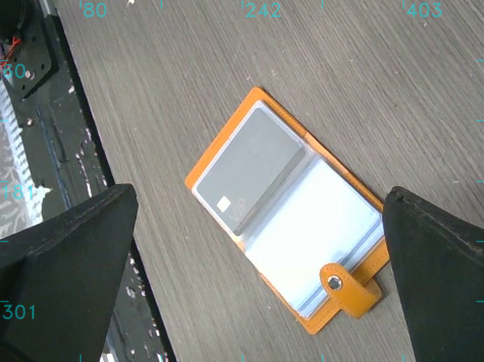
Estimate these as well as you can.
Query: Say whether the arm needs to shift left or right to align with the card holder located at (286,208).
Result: Right
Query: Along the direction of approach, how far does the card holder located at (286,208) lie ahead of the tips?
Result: 3.3 inches
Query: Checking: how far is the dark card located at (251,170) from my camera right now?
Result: 13.1 inches
